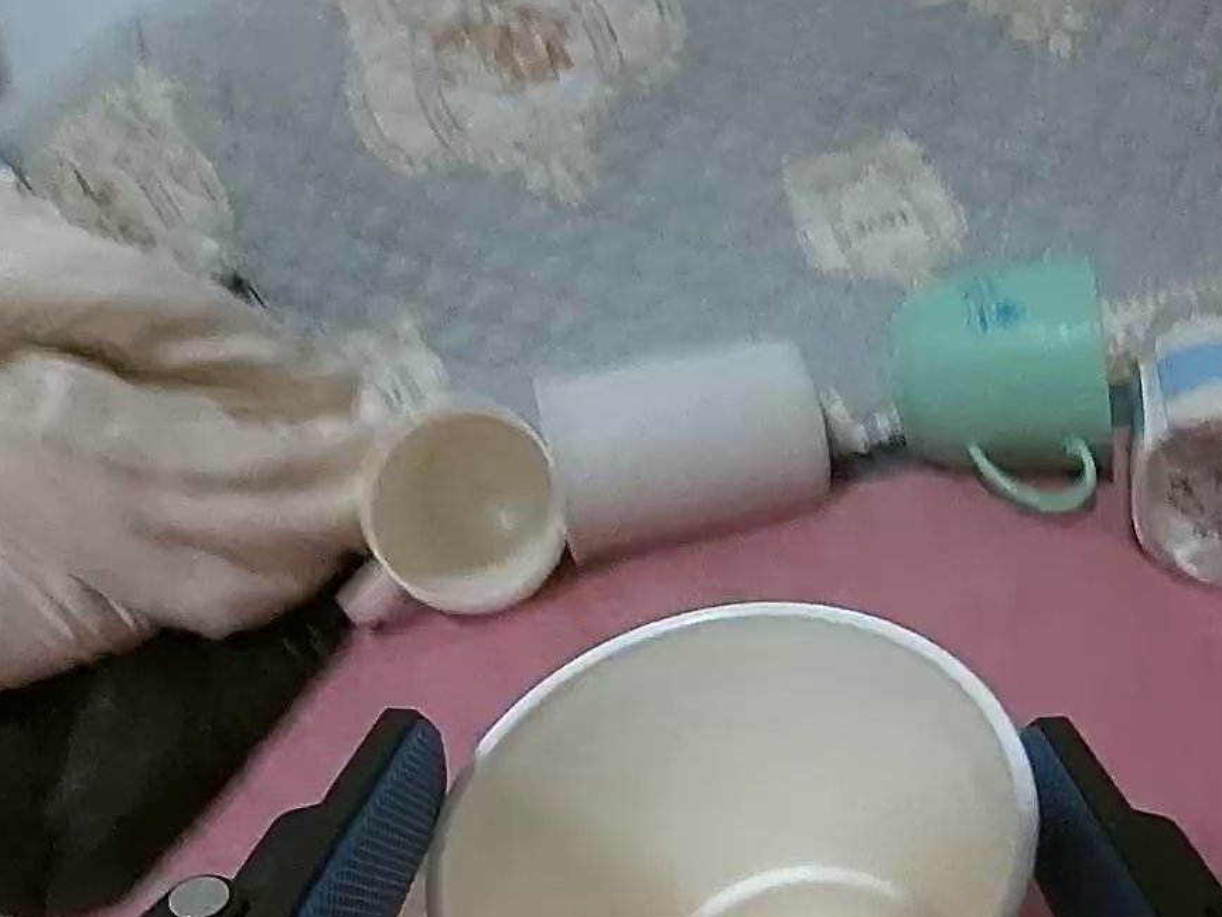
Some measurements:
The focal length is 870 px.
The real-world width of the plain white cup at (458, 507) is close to 7.8 cm.
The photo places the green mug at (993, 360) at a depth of 32.5 cm.
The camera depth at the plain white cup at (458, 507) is 34.0 cm.
